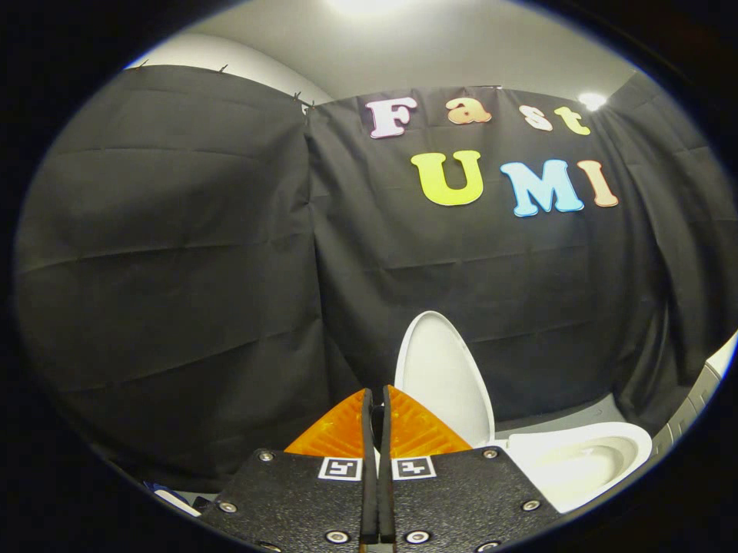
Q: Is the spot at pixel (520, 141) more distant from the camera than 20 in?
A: yep
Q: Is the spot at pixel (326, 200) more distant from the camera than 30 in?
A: yep
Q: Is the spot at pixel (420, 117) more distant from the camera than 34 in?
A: yep
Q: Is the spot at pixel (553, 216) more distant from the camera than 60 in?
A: nope
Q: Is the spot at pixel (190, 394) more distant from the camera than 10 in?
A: yep
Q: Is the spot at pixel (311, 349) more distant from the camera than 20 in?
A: yep
